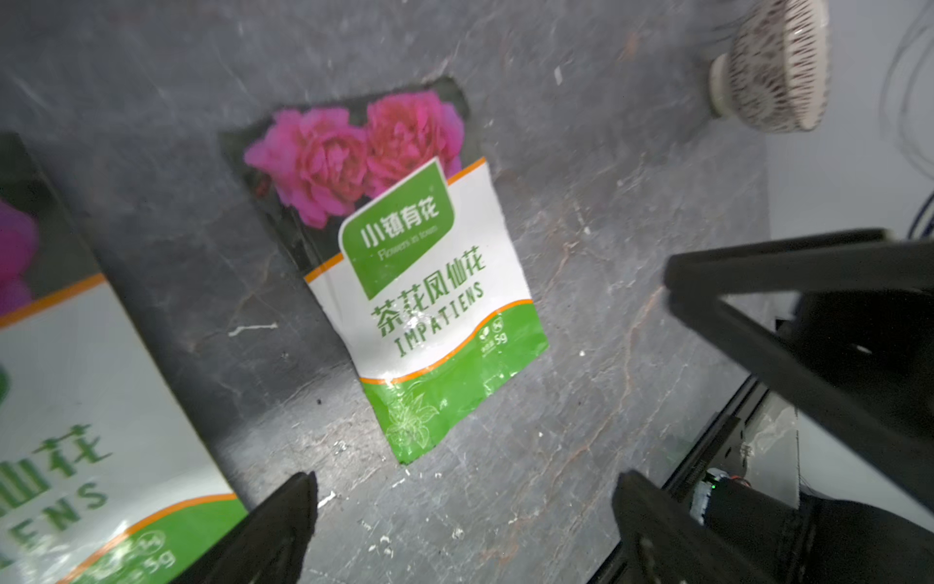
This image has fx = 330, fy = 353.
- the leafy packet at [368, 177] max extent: 0.149m
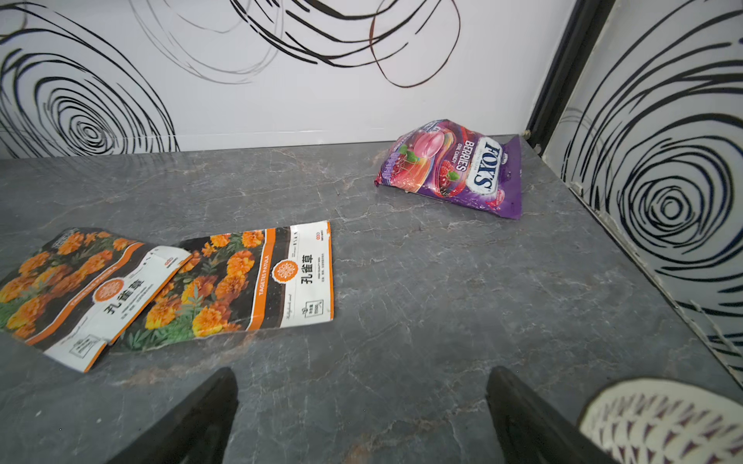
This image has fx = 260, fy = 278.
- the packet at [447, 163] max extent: 0.157m
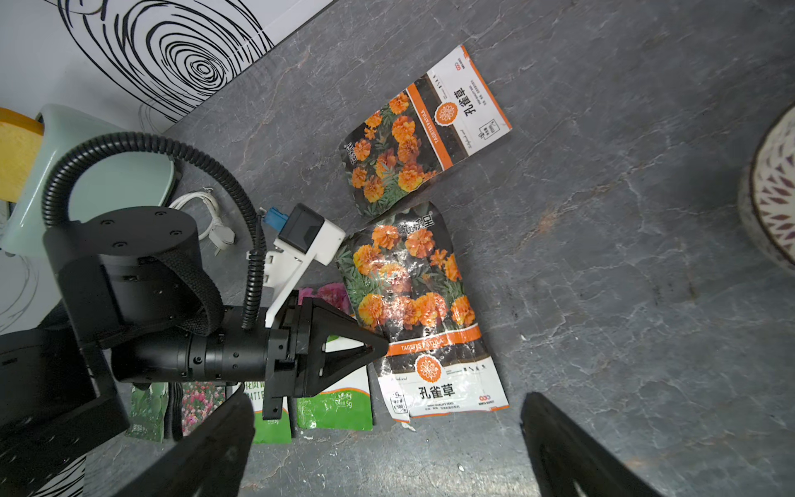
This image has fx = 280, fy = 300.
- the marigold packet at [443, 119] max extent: 0.174m
